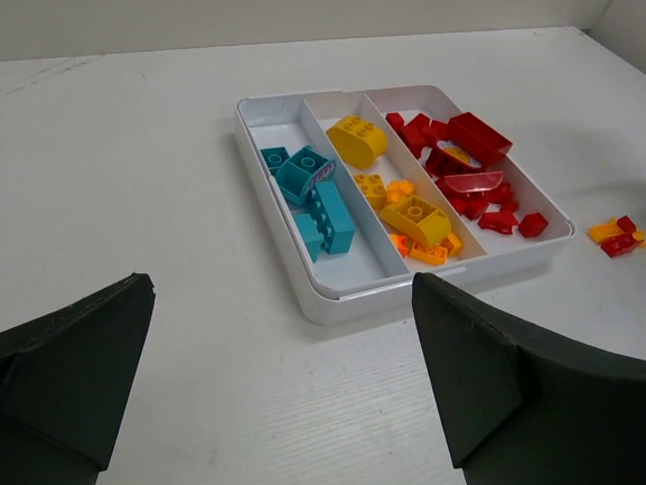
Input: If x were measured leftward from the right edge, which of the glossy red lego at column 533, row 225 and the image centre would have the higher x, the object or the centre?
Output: the centre
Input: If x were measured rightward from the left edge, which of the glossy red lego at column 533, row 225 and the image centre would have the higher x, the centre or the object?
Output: the object
